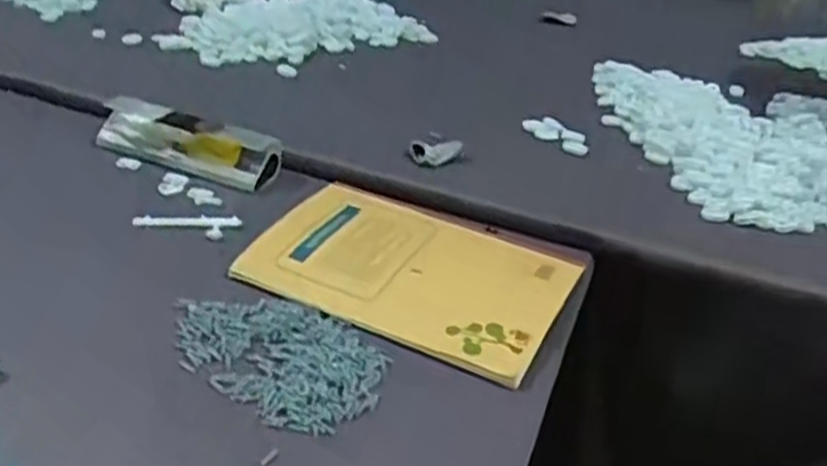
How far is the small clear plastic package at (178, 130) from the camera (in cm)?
67.7
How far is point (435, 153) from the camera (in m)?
0.685
